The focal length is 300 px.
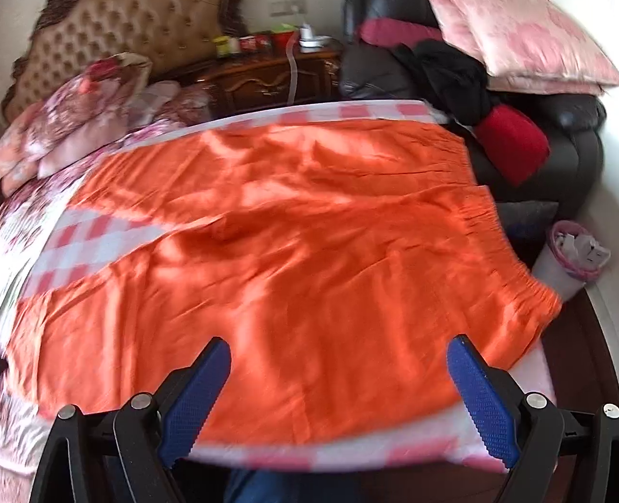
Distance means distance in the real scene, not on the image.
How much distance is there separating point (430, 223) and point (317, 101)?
3.289 ft

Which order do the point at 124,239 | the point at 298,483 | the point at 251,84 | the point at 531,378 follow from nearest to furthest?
the point at 531,378
the point at 298,483
the point at 124,239
the point at 251,84

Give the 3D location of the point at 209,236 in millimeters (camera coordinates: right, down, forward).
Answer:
(-117, -17, 331)

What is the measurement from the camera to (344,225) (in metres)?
0.31

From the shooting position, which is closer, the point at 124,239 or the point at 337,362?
the point at 337,362

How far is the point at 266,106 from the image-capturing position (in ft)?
3.62

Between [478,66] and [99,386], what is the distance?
1.01 metres

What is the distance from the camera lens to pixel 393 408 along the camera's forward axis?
0.20m

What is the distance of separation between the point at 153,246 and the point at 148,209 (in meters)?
0.12

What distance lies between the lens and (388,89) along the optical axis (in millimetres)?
656

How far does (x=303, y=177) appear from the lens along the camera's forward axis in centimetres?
37.2

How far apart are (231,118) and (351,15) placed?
33.65 inches

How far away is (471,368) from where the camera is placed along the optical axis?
0.09 metres

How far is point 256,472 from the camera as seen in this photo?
0.898 ft

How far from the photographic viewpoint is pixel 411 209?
12.17 inches

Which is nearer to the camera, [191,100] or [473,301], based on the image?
[473,301]

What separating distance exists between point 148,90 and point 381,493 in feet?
6.11

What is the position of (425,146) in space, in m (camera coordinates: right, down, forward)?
(0.162, -0.153, 0.384)

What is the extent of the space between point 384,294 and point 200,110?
1170 mm

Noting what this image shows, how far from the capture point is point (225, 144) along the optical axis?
0.48 metres

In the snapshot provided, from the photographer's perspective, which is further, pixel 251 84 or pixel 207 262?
pixel 251 84

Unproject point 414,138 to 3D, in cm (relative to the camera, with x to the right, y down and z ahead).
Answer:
(15.2, -17.0, 39.9)

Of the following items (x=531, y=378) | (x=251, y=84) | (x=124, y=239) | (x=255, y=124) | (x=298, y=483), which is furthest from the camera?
(x=251, y=84)
